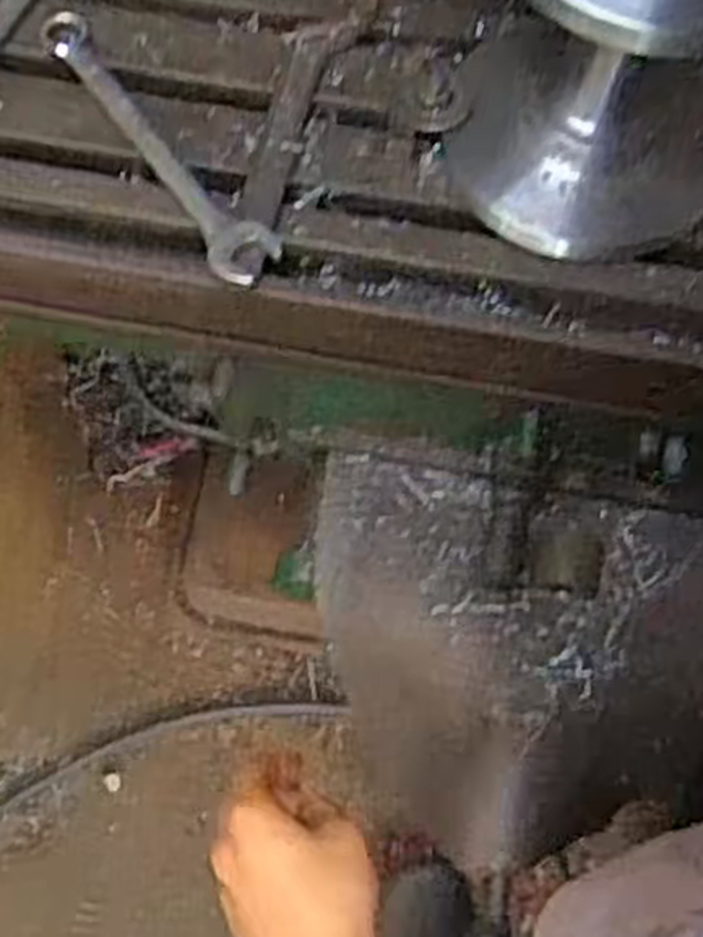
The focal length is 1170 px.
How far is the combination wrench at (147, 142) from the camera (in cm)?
68.5
